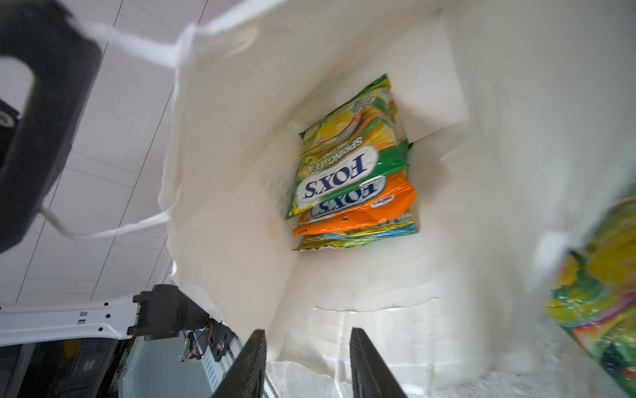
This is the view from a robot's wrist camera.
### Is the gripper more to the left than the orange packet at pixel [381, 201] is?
Yes

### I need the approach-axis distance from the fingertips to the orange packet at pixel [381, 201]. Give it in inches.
Roughly 5.4 in

